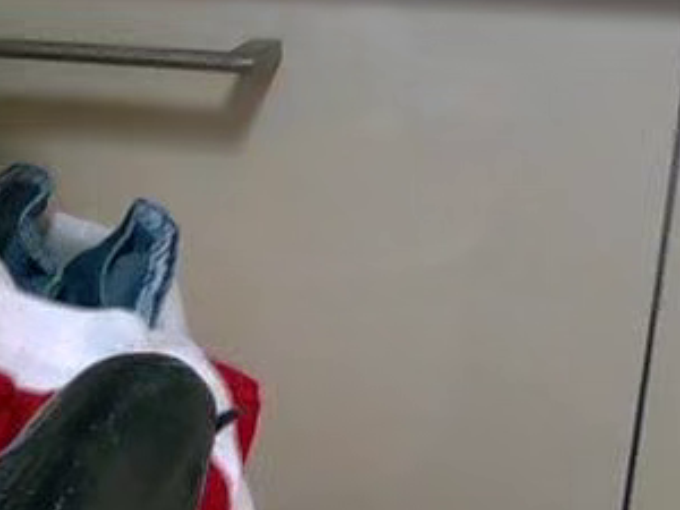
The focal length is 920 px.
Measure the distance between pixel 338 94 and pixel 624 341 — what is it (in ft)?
0.587

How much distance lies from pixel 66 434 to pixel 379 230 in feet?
1.255

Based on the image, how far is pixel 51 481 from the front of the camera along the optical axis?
2.82 inches

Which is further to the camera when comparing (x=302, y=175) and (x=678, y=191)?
(x=302, y=175)

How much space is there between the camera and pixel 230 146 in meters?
0.469

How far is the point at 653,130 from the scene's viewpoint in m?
0.386

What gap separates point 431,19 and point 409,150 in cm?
6.1

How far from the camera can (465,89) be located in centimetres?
41.0

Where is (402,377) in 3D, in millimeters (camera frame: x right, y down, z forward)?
(33, 66, 490)

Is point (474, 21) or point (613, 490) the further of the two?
point (613, 490)

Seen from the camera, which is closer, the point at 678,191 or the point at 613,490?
the point at 678,191

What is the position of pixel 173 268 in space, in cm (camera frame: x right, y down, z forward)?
(-7.0, 0.7, 39.6)

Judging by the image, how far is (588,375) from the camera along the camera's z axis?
1.464 feet

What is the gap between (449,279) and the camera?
454mm

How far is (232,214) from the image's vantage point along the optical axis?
19.12 inches

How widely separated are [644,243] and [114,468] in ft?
1.201

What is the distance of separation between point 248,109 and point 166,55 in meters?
0.044

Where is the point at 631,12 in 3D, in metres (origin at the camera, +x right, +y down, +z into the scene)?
(0.118, -0.098, 0.371)

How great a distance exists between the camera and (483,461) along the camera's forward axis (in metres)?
0.495

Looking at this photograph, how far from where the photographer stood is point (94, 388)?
86mm

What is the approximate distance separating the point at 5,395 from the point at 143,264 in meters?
0.200
